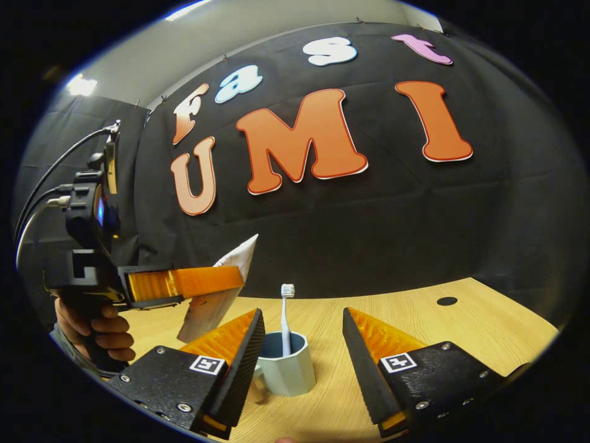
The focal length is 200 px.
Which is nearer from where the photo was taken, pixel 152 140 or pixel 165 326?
pixel 165 326

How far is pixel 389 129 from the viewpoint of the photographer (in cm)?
42.9

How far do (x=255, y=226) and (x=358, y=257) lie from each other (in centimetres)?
33.6

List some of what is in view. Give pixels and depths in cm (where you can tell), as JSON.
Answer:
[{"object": "toothpaste", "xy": [207, 314]}, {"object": "cup", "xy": [286, 369], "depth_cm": 15.5}, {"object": "desktop", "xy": [458, 332]}]

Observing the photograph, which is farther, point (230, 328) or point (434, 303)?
point (434, 303)

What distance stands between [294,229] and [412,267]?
14.49 inches

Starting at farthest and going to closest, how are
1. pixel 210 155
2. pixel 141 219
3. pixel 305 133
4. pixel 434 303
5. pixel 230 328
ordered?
pixel 141 219 → pixel 210 155 → pixel 305 133 → pixel 434 303 → pixel 230 328

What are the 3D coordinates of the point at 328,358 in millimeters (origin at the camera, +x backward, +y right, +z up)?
(-243, 53, -249)

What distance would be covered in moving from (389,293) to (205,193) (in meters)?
0.74

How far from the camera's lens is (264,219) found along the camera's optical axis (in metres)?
0.62

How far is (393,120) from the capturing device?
1.370 feet

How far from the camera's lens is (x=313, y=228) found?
0.56 m

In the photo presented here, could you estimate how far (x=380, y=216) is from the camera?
0.49 meters

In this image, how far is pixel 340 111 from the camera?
0.46 meters

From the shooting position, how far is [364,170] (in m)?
0.48

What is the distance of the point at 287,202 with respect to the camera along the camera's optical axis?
0.58 meters

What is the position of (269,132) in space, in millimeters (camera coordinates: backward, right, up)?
(-551, -79, 310)

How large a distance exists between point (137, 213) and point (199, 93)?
75.0 cm
